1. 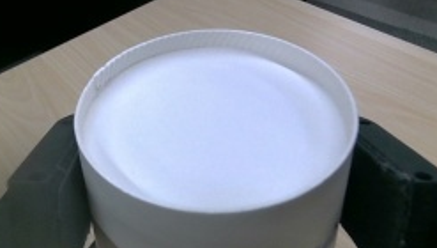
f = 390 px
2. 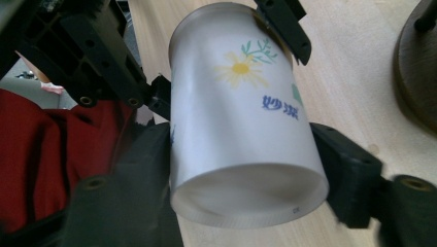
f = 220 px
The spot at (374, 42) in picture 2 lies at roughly 137 mm from the camera.
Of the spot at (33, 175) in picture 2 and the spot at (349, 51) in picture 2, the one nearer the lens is the spot at (349, 51) in picture 2.
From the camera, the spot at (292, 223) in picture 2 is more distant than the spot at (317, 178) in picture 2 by 80 mm.
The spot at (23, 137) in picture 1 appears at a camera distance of 350 mm.
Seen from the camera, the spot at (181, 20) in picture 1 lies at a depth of 487 mm.
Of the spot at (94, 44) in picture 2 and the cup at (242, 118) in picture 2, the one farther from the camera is the spot at (94, 44) in picture 2.
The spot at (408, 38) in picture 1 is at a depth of 1628 mm.
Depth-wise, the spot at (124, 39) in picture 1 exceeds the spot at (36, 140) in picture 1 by 115 mm.
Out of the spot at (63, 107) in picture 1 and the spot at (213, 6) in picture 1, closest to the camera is the spot at (63, 107) in picture 1.
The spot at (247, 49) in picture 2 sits 75 mm from the camera.
